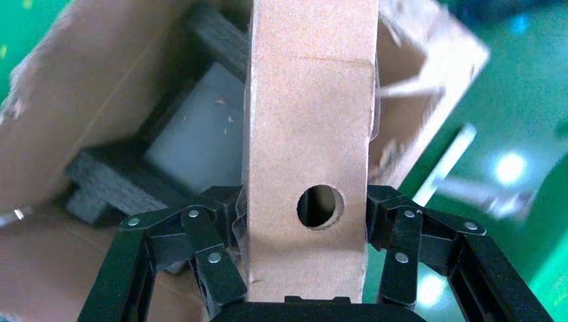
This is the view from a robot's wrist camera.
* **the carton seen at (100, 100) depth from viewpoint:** 38cm
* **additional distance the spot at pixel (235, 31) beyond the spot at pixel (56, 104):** 7cm
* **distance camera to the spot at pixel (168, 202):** 43cm
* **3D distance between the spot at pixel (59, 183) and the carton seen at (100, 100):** 13cm
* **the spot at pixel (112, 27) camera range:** 32cm
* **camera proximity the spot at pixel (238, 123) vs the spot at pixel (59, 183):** the spot at pixel (59, 183)
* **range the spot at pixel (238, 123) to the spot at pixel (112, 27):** 23cm
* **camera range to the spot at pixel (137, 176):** 45cm
